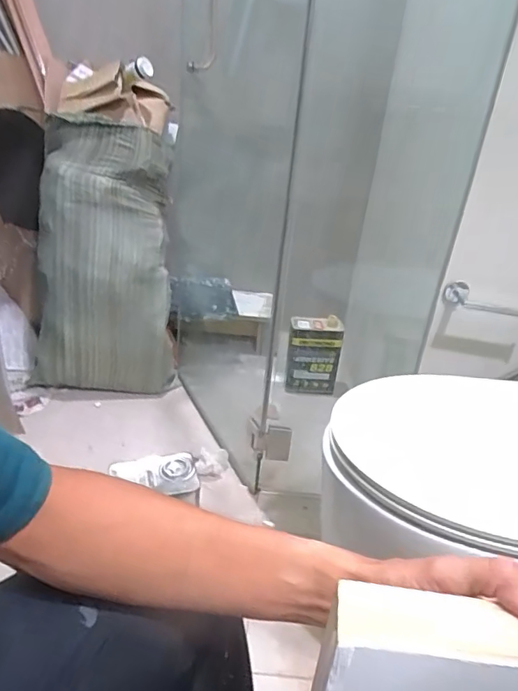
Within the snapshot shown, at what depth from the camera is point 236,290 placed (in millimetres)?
1993

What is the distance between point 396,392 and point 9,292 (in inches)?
62.71

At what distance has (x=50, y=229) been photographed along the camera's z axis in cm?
147.7

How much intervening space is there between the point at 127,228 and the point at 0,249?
2.198 feet

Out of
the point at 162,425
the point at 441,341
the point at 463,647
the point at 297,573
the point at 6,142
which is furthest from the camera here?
the point at 6,142

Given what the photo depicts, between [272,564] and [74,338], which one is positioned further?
[74,338]

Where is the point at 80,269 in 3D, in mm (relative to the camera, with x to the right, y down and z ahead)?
(-547, -234, 1465)

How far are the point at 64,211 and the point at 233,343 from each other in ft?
2.522

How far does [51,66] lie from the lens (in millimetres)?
1699

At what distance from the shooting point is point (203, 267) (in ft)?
6.154

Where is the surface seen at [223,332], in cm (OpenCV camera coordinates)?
(-14.2, -5.3, 192.0)

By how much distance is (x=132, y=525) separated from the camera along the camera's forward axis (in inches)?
13.63

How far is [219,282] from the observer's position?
1941 millimetres

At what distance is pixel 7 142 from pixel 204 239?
739 mm

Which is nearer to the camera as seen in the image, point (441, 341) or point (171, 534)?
point (171, 534)

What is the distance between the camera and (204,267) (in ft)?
6.153

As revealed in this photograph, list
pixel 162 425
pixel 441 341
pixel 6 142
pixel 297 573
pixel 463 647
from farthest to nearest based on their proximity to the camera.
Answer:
pixel 6 142 → pixel 162 425 → pixel 441 341 → pixel 297 573 → pixel 463 647

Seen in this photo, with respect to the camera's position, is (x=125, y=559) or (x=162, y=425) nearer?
(x=125, y=559)

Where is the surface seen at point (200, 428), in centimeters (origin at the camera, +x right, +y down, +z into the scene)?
(-17.4, 24.8, 142.5)

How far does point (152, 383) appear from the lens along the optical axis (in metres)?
1.595

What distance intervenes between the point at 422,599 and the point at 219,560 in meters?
0.139

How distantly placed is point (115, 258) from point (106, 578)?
1.249 meters

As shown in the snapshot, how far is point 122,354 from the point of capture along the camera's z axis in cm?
154.2
